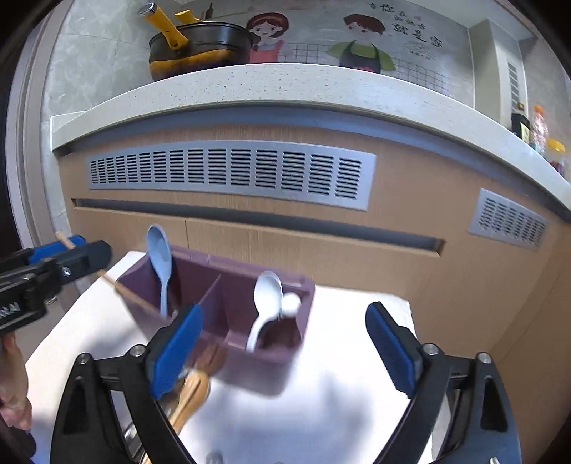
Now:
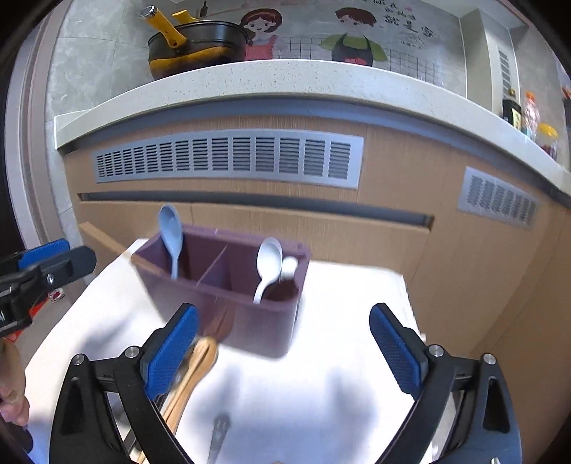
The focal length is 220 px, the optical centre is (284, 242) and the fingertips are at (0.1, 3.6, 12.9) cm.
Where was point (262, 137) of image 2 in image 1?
[263, 150]
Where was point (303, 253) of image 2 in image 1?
[306, 289]
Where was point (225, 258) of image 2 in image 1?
[218, 290]
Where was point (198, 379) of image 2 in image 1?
[189, 414]
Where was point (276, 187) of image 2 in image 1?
[277, 205]
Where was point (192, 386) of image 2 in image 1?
[183, 420]
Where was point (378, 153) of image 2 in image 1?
[389, 171]
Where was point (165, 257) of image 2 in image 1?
[153, 280]
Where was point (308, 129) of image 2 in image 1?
[315, 143]
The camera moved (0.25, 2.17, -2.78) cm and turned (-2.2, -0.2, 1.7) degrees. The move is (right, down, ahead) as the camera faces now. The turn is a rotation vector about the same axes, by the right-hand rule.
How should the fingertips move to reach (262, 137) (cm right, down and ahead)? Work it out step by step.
Same point in image 1: (263, 150)
Lens distortion: small
Corrected for the turn = (263, 150) rotated by (2.2, 0.2, -1.7) degrees = (261, 141)
Parallax in y = 141 - 137 = 4 px, too small to triangulate
Estimated depth ≈ 29.8 cm
Right of the camera ≈ -3.2 cm
Down from the camera ≈ -15.4 cm
From the fingertips = (right, down, depth) - fingertips = (-3.2, -15.4, 29.8) - (0.1, 3.6, 12.9) = (-3.3, -19.0, 16.9) cm
Between the fingers? no
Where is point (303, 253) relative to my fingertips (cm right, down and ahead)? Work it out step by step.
Same point in image 1: (306, 289)
Lens distortion: small
Corrected for the turn = (306, 289) rotated by (2.2, 0.2, -1.7) degrees = (308, 280)
Parallax in y = 280 - 253 = 27 px
Pixels from centre = 280 - 242 = 38 px
Depth = (focal length · move down - pixels from centre · move ahead) / parallax = (220 · 2.17 - 38 · (-2.78)) / 27 = (477.4 - (-105.64)) / 27 = 583.04 / 27 = 21.6 cm
Right of the camera = (x - centre x) · depth / focal length = (303 - 284) · 21.6 / 220 = 1.9 cm
Down from the camera = (y - centre y) · depth / focal length = (253 - 242) · 21.6 / 220 = 1.1 cm
From the fingertips = (right, down, depth) - fingertips = (1.9, 1.1, 21.6) - (0.1, 3.6, 12.9) = (1.8, -2.5, 8.7) cm
Between the fingers? no
